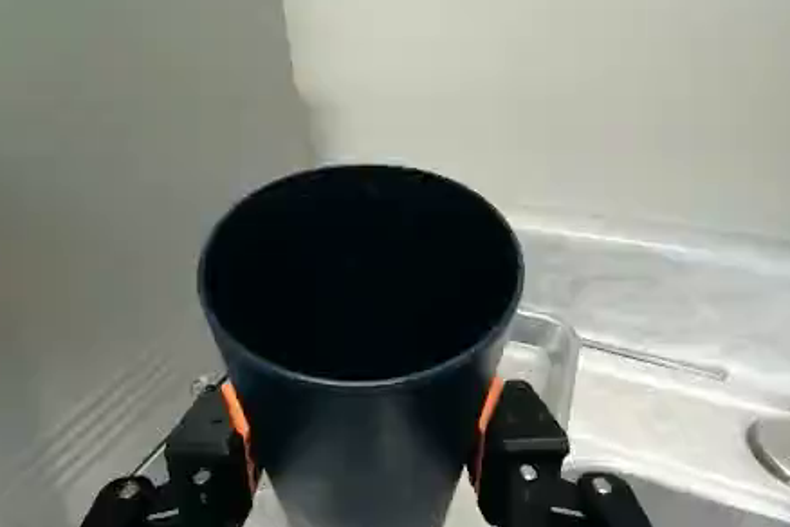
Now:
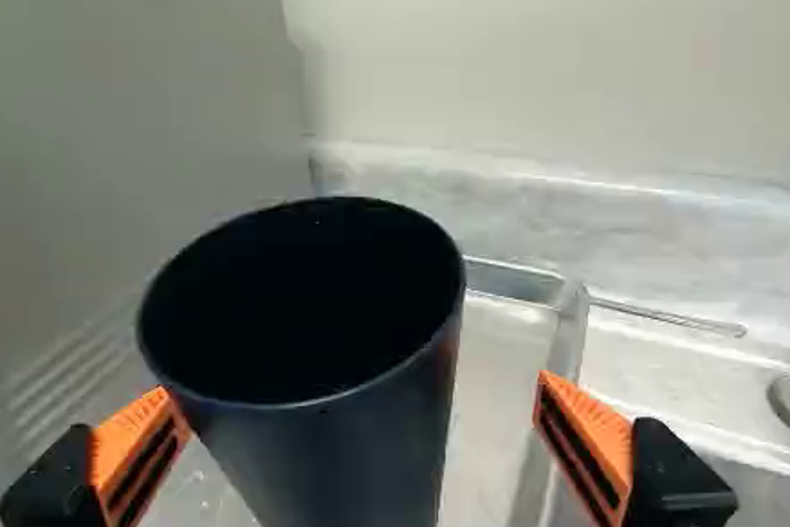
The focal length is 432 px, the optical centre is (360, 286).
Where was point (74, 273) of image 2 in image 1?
[105, 330]
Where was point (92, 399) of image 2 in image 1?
[113, 451]
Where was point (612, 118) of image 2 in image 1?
[598, 174]
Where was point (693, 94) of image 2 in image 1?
[672, 156]
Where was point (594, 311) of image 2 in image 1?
[584, 352]
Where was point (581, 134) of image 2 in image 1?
[570, 188]
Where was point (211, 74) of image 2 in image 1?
[229, 143]
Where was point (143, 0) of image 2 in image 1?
[171, 87]
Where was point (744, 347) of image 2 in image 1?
[726, 390]
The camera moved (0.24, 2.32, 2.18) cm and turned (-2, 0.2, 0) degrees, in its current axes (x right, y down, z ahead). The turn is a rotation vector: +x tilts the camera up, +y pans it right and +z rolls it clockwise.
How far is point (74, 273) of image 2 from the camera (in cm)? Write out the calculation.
Match in image 1: (105, 330)
Lens distortion: small
With the camera's turn undone = (105, 330) rotated by (2, -0.2, 0) degrees = (104, 315)
Disparity in y = 315 - 273 = 42 px
Pixels from centre = 315 - 286 = 29 px
Depth = (focal length * move down - pixels from centre * move ahead) / disparity = (432 * 2.32 - 29 * 2.18) / 42 = (1002.24 - 63.22) / 42 = 939.02 / 42 = 22.4 cm
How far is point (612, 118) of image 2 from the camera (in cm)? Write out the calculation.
Match in image 1: (598, 174)
Lens distortion: small
With the camera's turn undone = (598, 174) rotated by (2, -0.2, 0) degrees = (598, 158)
Disparity in y = 158 - 118 = 40 px
Pixels from centre = 158 - 286 = -128 px
Depth = (focal length * move down - pixels from centre * move ahead) / disparity = (432 * 2.32 - (-128) * 2.18) / 40 = (1002.24 - (-279.04)) / 40 = 1281.28 / 40 = 32.0 cm
